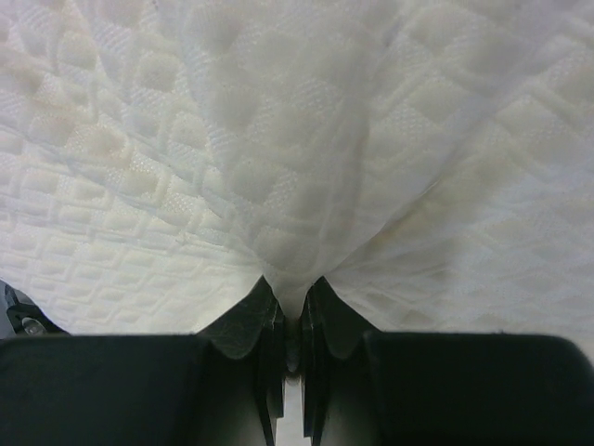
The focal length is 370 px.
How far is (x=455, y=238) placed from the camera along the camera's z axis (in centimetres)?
13.6

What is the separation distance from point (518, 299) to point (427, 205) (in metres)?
0.053

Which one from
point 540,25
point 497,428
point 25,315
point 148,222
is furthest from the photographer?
point 25,315

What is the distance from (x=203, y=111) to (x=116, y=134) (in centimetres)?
3.8

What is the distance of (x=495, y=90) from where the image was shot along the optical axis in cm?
11.6

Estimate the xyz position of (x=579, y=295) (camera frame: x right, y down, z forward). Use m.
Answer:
(0.111, 0.029, 0.141)

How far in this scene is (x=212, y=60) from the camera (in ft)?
0.395

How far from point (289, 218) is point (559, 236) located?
0.097m

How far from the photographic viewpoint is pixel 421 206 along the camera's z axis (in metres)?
0.134

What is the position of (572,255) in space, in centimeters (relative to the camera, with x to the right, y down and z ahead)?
(10.2, 1.2, 13.3)

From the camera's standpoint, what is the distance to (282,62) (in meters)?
0.118

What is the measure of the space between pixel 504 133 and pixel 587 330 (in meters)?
0.092

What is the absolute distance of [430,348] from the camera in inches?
1.25

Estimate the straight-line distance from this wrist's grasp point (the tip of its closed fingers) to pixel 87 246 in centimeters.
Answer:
8.8

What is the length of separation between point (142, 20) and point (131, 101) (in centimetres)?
2.7

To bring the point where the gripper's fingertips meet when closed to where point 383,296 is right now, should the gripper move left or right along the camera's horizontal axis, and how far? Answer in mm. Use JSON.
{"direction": "right", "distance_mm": 39}

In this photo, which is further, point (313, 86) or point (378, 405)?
point (313, 86)

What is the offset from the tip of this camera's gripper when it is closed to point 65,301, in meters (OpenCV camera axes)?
(-0.107, 0.019, 0.024)

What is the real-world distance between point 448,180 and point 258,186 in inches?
2.66

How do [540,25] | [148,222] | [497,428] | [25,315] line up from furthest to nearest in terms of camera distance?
[25,315]
[148,222]
[540,25]
[497,428]

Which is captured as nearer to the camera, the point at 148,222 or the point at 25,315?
the point at 148,222

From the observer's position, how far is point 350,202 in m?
0.134

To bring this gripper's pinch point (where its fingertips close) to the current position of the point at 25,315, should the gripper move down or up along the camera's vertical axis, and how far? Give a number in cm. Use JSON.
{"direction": "down", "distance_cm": 7.2}

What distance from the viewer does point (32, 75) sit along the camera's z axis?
13.0 cm

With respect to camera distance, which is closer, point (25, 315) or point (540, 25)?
point (540, 25)

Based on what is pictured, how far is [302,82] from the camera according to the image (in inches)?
4.66

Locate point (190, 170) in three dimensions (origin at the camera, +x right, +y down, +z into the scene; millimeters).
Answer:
(-39, -19, 136)
